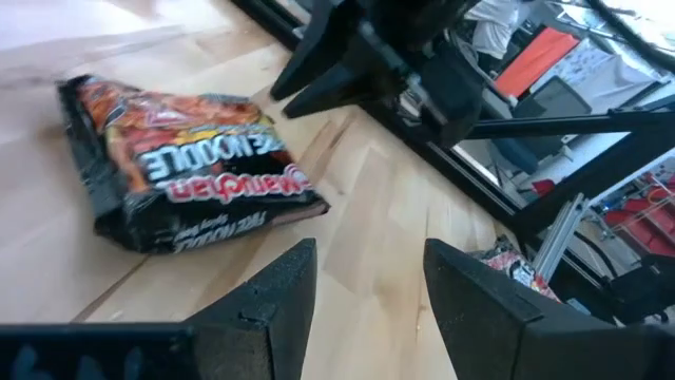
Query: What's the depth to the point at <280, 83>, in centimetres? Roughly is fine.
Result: approximately 24 cm
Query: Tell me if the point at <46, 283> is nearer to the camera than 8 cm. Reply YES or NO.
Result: NO
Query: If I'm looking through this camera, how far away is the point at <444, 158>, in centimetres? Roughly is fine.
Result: approximately 49 cm
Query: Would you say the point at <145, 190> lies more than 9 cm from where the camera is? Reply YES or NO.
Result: YES
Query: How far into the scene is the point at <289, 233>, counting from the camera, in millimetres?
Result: approximately 239 mm
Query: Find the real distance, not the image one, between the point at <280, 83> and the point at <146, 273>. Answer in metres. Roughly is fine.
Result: approximately 0.15 m
